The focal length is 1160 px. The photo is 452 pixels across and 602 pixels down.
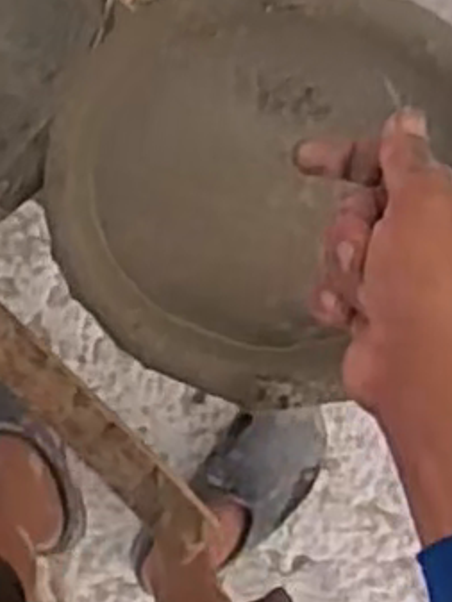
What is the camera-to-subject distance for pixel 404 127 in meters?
0.499

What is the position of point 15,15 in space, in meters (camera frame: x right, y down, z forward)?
(-0.130, -0.176, 0.694)

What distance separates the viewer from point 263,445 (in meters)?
1.278

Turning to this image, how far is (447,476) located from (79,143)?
31.9 centimetres

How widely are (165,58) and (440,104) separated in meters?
0.160

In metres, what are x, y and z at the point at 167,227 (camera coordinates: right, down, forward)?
(-0.035, -0.044, 0.685)

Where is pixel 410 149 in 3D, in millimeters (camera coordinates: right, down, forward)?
(77, -64, 484)

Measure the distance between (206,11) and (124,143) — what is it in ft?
0.298

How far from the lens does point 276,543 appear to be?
1.352 metres

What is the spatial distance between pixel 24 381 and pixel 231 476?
486 mm

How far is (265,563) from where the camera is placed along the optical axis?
4.415ft

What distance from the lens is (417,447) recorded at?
0.451 m

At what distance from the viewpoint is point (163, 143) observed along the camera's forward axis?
26.67 inches

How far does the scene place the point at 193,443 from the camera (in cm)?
133.8

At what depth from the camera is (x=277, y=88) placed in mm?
674

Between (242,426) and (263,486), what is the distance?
0.278 feet

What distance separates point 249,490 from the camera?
4.132 feet

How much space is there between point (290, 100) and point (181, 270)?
119 mm
